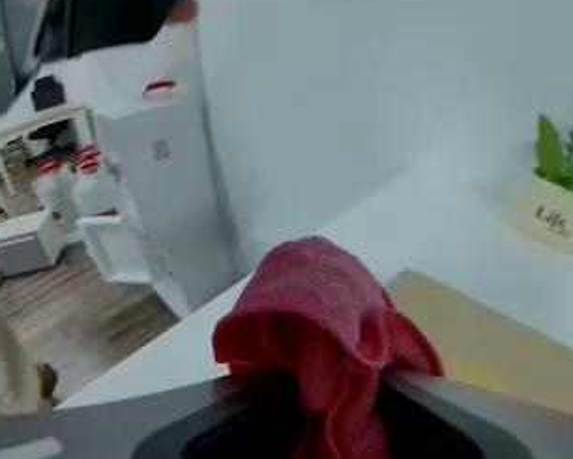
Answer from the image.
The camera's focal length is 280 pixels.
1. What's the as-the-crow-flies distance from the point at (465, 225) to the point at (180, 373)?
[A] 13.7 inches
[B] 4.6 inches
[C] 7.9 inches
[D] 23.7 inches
[A]
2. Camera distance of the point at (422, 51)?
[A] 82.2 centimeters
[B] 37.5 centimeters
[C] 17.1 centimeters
[B]
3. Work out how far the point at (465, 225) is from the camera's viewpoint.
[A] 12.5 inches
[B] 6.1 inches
[A]
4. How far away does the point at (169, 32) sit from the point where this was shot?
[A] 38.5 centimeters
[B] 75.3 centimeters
[B]
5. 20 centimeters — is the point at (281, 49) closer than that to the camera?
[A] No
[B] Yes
[A]
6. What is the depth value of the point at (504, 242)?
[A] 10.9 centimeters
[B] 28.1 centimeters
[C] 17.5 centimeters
[B]
